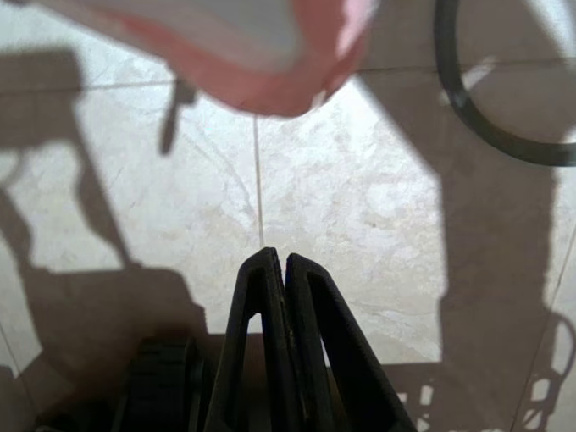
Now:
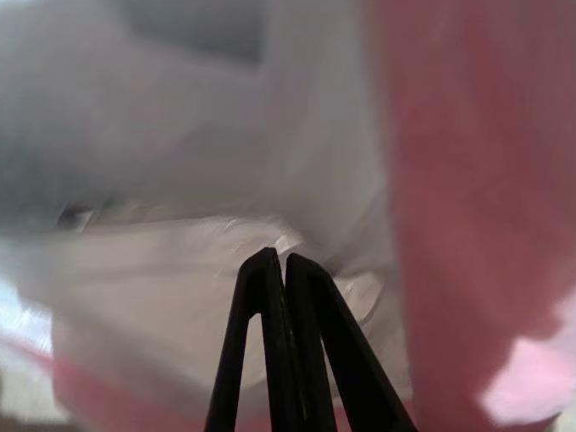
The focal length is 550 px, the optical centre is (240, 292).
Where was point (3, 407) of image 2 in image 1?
[36, 259]
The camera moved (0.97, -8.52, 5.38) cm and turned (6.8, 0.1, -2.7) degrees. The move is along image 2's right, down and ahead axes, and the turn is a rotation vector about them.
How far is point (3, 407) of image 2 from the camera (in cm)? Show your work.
Match in image 1: (36, 259)
Lens distortion: small
Without the rotation = (36, 259) rotated by (-6.8, -0.1, 2.7) degrees = (35, 315)
Disparity in y = 315 − 407 = -92 px
Pixels from centre = 315 − 292 = 23 px
Depth = (focal length × move down − pixels from centre × move ahead) ÷ disparity = (550 × (-8.52) − 23 × 5.38) ÷ (-92) = (-4686 − 123.74) ÷ (-92) = -4809.74 ÷ (-92) = 52.3 cm
